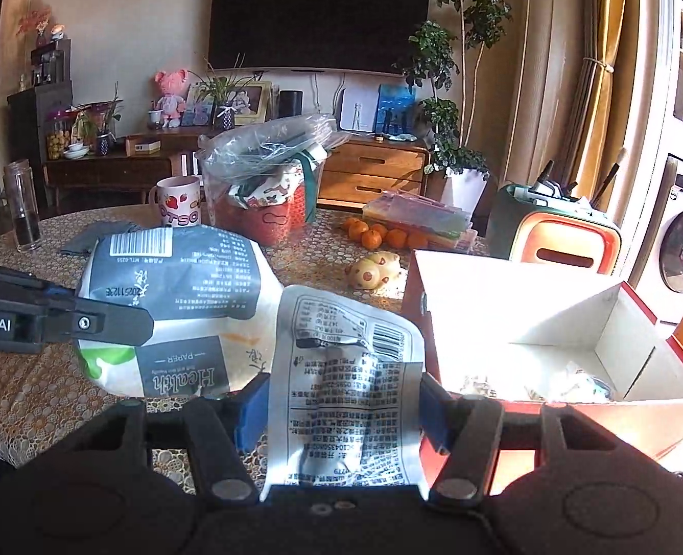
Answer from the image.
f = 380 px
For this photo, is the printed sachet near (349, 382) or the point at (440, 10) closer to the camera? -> the printed sachet near (349, 382)
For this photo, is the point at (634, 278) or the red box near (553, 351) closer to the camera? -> the red box near (553, 351)
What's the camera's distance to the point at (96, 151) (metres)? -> ~1.976 metres
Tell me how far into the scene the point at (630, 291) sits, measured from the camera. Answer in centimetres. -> ~35.5 centimetres
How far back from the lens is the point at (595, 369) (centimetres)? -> ~38.6 centimetres
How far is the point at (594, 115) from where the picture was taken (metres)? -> ~1.231 metres
